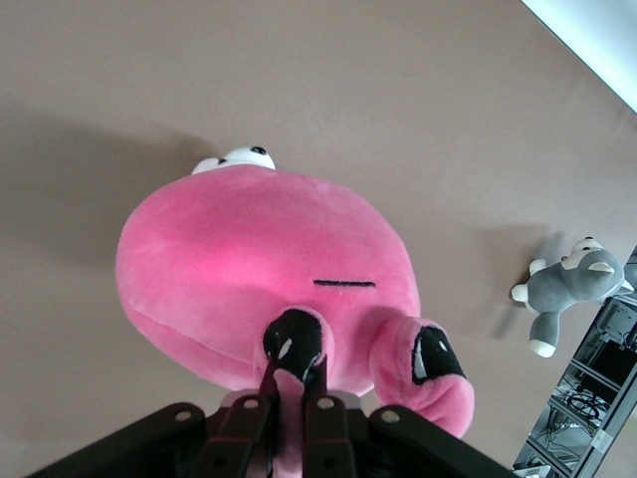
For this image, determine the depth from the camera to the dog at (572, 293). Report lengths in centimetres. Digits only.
81.5
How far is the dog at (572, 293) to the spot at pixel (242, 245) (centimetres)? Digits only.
85.3
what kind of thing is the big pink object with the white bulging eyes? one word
plush
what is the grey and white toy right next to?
a metal frame with cables
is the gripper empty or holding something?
holding something
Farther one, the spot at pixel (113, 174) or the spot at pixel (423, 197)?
spot at pixel (423, 197)
